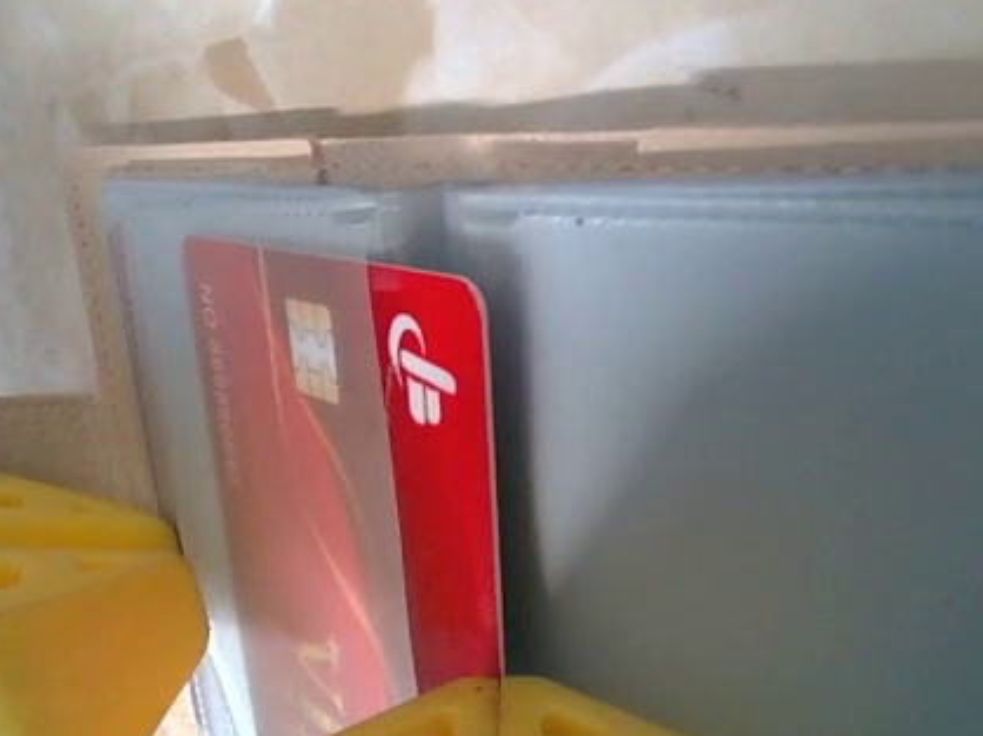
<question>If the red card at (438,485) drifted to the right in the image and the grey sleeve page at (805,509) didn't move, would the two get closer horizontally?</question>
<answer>Yes.</answer>
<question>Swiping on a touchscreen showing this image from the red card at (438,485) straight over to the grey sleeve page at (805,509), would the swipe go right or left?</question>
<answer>Right.</answer>
